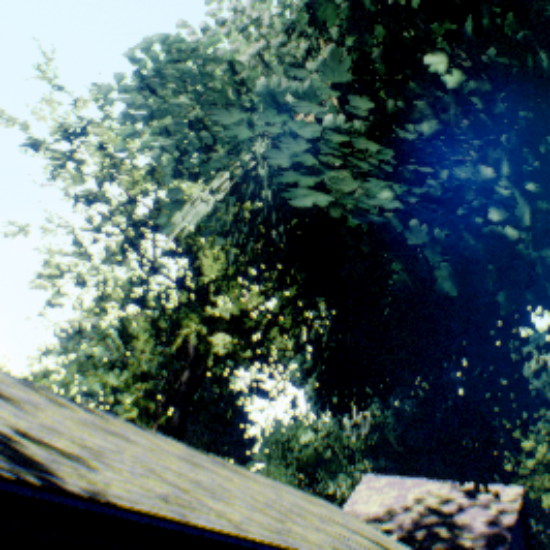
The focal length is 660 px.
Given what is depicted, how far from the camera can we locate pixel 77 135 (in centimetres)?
3390

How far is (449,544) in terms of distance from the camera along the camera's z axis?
4172cm

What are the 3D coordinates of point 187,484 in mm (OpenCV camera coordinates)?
(-1362, 3369, 12327)

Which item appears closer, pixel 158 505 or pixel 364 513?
pixel 158 505

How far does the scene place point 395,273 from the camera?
13.2 meters

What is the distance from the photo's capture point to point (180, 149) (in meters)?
13.9

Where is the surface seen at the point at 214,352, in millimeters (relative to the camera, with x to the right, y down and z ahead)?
(-2498, 3150, 31332)

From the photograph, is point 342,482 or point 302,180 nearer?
point 302,180

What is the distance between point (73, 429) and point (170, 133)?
5.74m

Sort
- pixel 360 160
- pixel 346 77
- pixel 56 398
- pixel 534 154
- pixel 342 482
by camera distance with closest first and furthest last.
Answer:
pixel 534 154 → pixel 360 160 → pixel 346 77 → pixel 56 398 → pixel 342 482

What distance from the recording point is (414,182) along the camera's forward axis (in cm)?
841

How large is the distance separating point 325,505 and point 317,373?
7139 millimetres

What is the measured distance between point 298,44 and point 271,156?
6.23m

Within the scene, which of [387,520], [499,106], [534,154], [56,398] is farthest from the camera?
[387,520]

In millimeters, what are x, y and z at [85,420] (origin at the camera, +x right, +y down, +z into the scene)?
(-3411, 2544, 13728)

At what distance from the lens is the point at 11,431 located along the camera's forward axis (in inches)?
361

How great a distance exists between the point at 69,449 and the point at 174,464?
4516 mm

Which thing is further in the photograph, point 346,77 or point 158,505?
point 346,77

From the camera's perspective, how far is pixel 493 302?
14152 mm

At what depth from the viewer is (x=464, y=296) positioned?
14115 mm

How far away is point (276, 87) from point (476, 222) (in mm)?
5511

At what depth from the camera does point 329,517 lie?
794 inches

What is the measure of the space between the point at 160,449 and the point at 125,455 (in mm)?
3435
